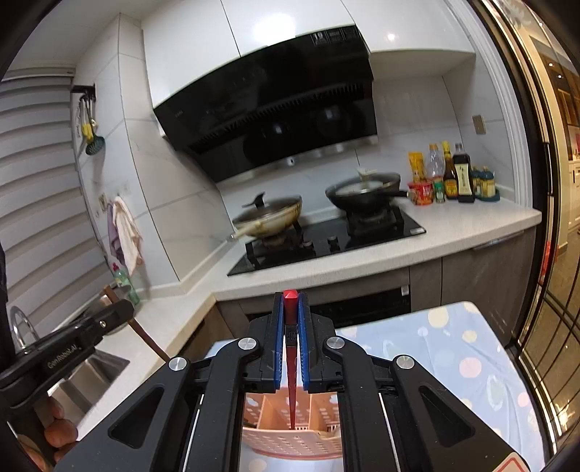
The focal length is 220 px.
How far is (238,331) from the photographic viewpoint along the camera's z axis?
33.04 inches

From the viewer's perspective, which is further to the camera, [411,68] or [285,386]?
[411,68]

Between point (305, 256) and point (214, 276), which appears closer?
point (305, 256)

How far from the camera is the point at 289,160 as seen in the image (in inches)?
41.81

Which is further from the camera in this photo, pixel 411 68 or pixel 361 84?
pixel 411 68

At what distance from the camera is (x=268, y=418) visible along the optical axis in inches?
9.24

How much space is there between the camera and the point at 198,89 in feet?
2.223

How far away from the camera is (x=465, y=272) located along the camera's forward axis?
0.590m

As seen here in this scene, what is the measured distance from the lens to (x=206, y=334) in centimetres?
68.0

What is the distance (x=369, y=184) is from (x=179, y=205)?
2.594 ft

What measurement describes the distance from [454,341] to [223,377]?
46.2cm

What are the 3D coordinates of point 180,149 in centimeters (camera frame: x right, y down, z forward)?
(-50.4, -43.1, 87.1)

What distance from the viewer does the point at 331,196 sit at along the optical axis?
86.2 cm

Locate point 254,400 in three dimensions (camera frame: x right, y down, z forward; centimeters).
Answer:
(-5.2, 21.9, 25.8)

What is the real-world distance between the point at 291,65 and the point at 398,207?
2.179ft

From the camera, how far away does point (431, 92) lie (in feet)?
2.735

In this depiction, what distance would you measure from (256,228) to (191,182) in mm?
452

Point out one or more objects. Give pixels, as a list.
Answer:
- red chopstick (291, 385)
- basket (290, 441)
